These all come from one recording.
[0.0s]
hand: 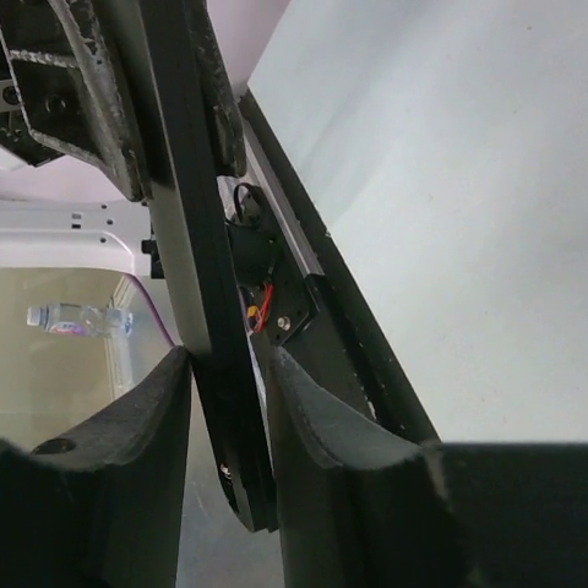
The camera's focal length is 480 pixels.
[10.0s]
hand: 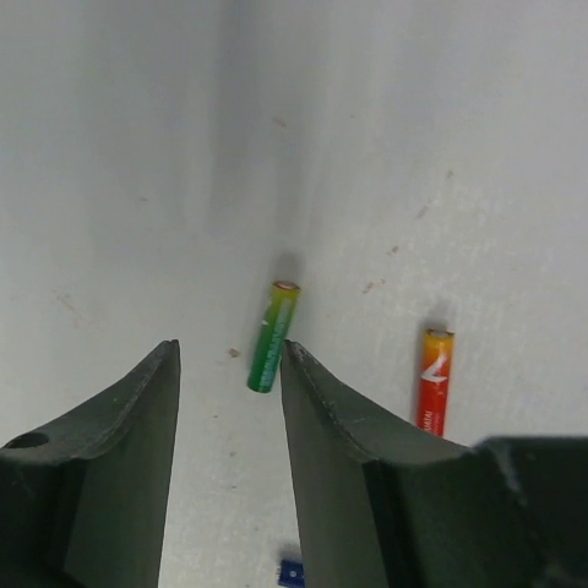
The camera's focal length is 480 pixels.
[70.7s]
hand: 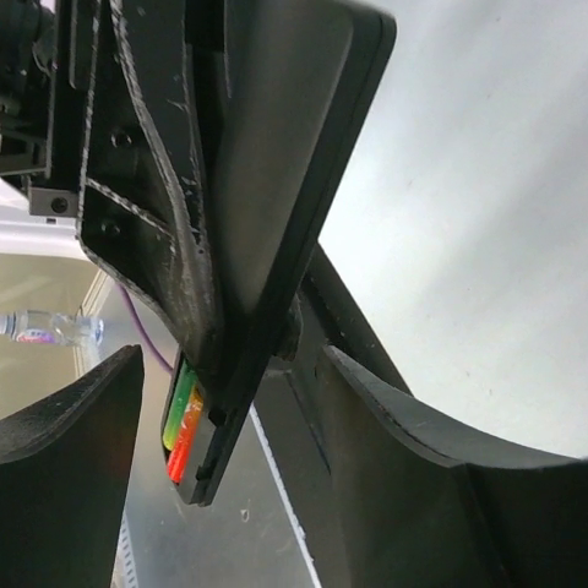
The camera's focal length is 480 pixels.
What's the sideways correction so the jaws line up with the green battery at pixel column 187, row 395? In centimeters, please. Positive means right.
-1.3
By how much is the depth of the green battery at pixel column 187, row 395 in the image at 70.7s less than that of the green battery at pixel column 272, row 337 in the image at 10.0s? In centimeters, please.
2.5
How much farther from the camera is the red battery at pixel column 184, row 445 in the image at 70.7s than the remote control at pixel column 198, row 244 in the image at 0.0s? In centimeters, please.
5.2
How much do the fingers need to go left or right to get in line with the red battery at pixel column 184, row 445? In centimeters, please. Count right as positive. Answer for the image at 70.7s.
-1.5
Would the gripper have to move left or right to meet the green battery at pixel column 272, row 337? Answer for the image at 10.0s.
right
